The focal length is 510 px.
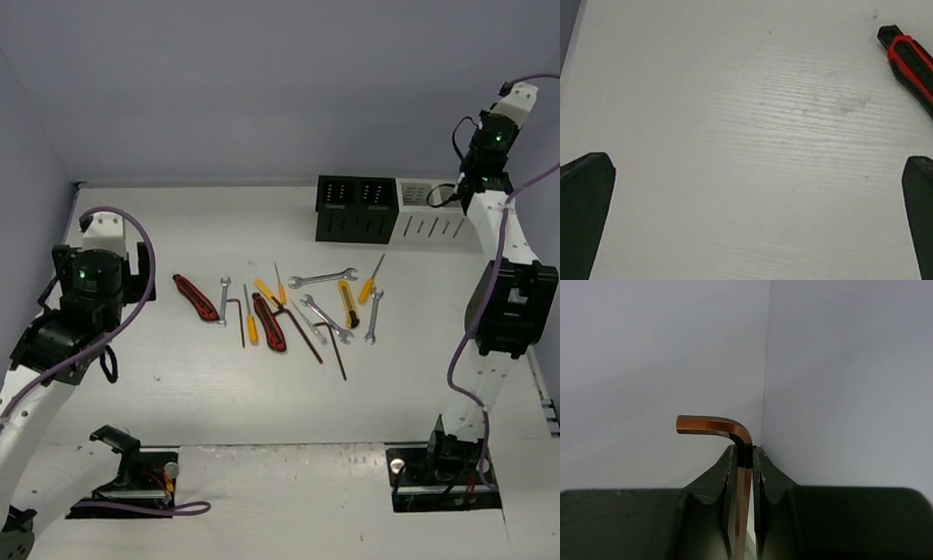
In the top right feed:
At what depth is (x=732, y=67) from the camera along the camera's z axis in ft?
1.51

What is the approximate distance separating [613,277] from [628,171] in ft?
0.30

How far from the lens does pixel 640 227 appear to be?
1.460 ft

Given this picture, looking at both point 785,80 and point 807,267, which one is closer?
point 807,267

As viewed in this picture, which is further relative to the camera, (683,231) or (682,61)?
(682,61)

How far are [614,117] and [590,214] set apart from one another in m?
0.35

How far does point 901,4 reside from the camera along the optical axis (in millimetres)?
439

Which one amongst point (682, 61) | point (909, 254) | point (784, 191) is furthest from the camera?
point (682, 61)

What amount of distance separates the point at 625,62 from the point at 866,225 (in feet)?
0.88

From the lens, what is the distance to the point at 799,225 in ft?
1.37

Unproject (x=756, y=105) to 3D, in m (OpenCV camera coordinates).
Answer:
(0.010, -0.031, 0.448)

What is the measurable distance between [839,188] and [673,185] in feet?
0.47

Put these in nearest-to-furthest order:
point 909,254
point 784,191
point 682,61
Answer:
point 909,254 < point 784,191 < point 682,61

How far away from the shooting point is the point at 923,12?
1.422 feet

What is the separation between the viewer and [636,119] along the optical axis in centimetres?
47.0

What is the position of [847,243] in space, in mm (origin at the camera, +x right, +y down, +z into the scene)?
(81, 82, 405)

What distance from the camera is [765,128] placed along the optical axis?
441 mm

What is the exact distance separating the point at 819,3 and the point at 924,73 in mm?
118

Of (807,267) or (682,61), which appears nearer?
(807,267)

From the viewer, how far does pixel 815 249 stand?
0.41 metres

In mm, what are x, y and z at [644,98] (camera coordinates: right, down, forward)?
(-94, -39, 473)

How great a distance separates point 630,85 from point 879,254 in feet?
0.88

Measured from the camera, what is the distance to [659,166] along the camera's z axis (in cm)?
45.4
